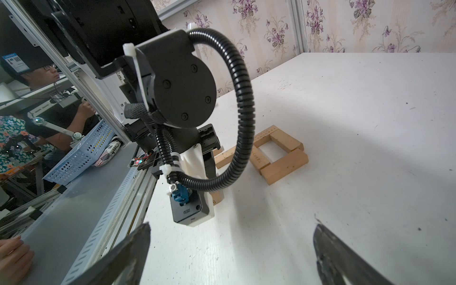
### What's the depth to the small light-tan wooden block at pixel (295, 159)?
The z-distance from the camera to the small light-tan wooden block at pixel (295, 159) is 0.258m.

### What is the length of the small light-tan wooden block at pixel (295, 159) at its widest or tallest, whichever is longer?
Measured end to end, the small light-tan wooden block at pixel (295, 159) is approximately 0.076m.

